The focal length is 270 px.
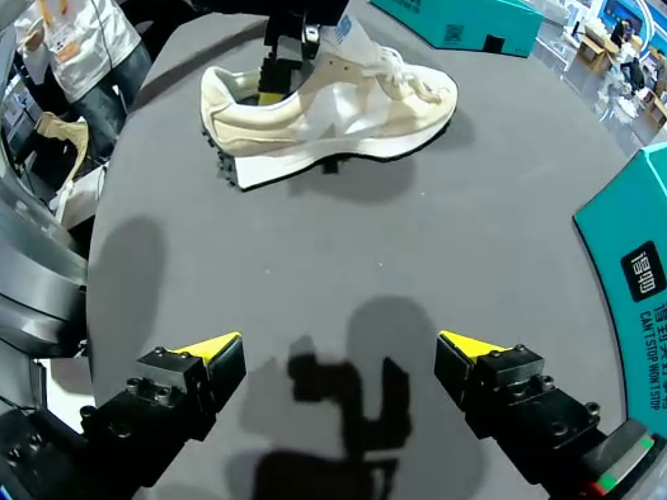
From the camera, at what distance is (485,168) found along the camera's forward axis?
0.269m

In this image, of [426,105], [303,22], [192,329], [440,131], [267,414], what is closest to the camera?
[303,22]

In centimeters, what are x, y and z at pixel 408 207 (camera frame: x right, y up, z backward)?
(7.3, 4.1, -25.3)

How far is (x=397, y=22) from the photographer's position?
1.477ft

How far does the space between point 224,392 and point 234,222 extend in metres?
0.197

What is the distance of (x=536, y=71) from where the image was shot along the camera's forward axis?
1.236 ft

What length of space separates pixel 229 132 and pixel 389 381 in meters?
0.249

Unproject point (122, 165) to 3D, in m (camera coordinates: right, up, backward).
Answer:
(-0.328, 0.127, -0.307)

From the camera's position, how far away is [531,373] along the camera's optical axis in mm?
60

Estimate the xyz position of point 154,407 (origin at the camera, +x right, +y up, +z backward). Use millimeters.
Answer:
(-47, -42, -50)

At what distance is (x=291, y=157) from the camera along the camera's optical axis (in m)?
0.254

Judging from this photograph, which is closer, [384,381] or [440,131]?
[384,381]

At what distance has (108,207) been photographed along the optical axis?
0.277m

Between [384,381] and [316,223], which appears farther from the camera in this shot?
[316,223]

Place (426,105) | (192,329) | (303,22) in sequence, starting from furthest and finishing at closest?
(426,105)
(192,329)
(303,22)

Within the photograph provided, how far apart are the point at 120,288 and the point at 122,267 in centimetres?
2.6

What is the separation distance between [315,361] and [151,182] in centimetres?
29.7

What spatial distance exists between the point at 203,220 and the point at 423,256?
22.2 cm

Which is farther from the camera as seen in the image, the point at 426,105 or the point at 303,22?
the point at 426,105

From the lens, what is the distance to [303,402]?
0.621ft

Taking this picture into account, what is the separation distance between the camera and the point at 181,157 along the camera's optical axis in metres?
0.298

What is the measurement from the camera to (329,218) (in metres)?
0.252

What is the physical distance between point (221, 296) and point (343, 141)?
0.187 metres
